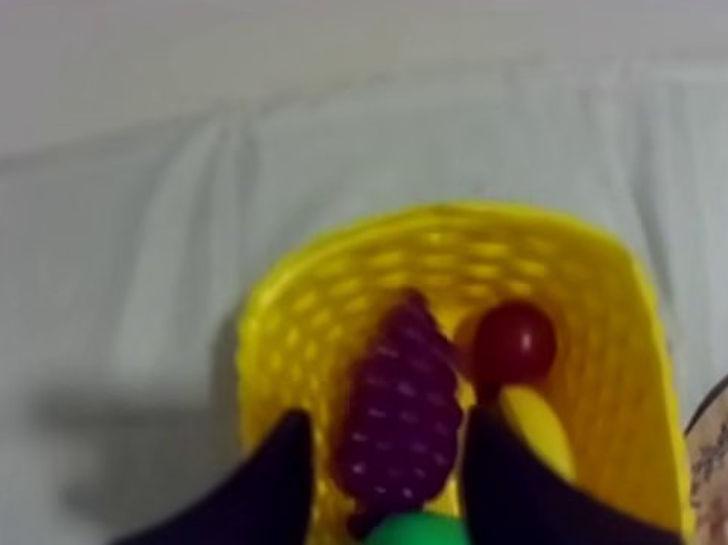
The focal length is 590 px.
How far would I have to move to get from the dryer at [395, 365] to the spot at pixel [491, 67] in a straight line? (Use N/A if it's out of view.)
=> N/A
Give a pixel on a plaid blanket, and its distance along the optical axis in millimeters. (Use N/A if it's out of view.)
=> N/A
